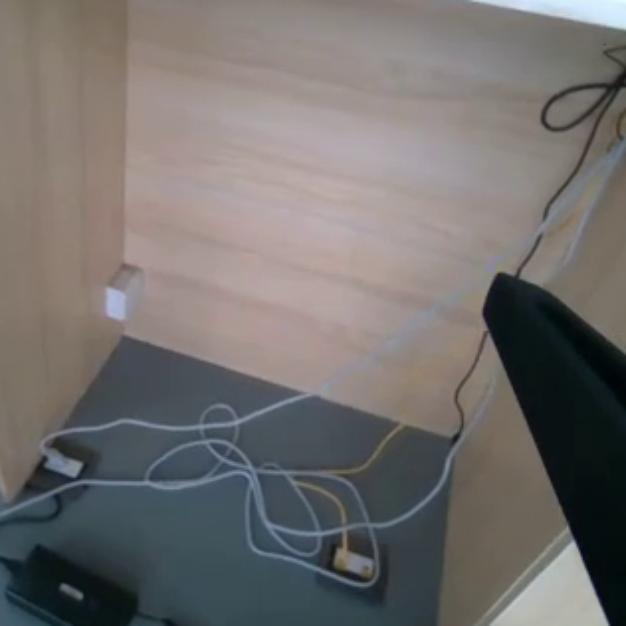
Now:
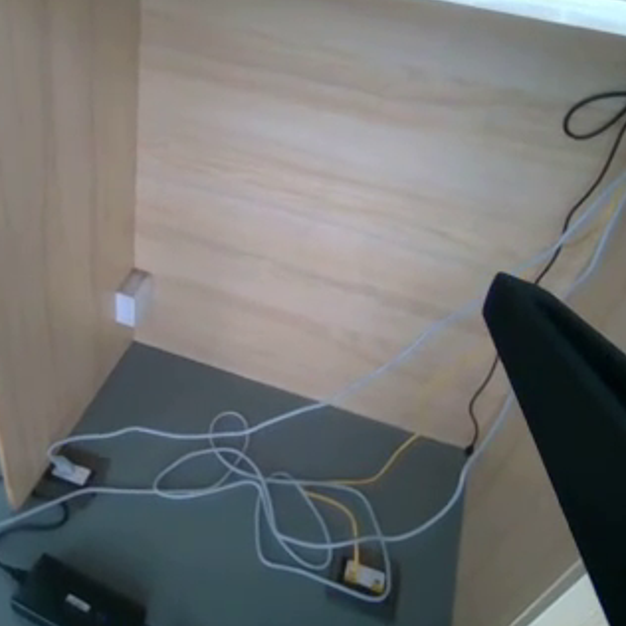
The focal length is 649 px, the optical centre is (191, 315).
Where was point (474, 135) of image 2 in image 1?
[455, 128]
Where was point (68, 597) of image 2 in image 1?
[61, 586]
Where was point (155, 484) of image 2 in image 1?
[147, 475]
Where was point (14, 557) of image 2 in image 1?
[8, 548]
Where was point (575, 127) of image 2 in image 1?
[552, 119]
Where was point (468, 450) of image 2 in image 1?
[454, 438]
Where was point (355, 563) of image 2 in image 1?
[344, 550]
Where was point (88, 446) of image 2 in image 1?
[80, 439]
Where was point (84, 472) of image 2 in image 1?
[76, 464]
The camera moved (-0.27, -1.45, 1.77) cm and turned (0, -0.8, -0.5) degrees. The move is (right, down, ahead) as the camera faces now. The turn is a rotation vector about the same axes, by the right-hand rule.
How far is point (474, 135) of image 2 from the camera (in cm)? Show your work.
In image 1: (455, 128)
Lens distortion: small
Corrected for the turn = (455, 128) rotated by (0, 0.8, 0.5) degrees = (467, 129)
Shift in x = 467 - 474 = -7 px, too small to triangulate
Depth by eye ~ 96.1 cm
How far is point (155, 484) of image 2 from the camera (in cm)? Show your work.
In image 1: (147, 475)
Lens distortion: small
Corrected for the turn = (147, 475) rotated by (0, 0.8, 0.5) degrees = (155, 475)
Shift in y = 475 - 484 = -9 px, too small to triangulate
Depth by eye ~ 125.0 cm
